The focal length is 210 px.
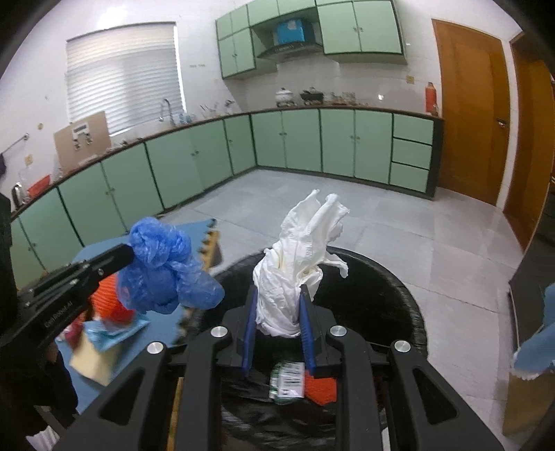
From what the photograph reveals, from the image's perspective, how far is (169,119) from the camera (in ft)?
6.226

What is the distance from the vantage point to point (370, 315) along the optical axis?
1.090 feet

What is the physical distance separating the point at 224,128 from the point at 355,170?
4.873 feet

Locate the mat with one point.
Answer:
(142, 347)

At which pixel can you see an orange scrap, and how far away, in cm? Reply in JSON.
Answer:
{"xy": [320, 386], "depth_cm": 38.0}

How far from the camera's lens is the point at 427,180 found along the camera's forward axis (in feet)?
5.039

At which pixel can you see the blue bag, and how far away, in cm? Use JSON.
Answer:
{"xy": [162, 267], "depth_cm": 15.8}

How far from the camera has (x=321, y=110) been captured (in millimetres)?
1809

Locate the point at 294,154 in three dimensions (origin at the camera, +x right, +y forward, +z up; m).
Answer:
(0.185, 2.293, 0.930)

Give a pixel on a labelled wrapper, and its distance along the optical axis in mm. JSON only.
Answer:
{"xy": [287, 380], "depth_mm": 399}

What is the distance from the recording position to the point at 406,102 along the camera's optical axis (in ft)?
5.362

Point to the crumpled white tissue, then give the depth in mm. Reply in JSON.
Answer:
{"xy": [298, 267], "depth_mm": 128}

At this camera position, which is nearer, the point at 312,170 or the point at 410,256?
the point at 410,256

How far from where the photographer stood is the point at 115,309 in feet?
0.789

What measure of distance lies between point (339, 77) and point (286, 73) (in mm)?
755

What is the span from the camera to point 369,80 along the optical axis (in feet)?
5.679

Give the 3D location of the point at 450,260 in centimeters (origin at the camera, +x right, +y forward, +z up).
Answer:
(105.5, 98.4, -14.5)

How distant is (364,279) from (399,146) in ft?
5.750

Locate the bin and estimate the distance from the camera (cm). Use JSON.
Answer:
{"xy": [398, 298], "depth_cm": 27.7}

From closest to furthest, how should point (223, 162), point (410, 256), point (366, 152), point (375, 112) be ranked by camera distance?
point (410, 256) → point (375, 112) → point (366, 152) → point (223, 162)

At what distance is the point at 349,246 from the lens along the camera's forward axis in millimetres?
1222

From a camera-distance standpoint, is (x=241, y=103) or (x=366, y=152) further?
(x=241, y=103)

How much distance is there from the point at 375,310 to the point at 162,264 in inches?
12.95
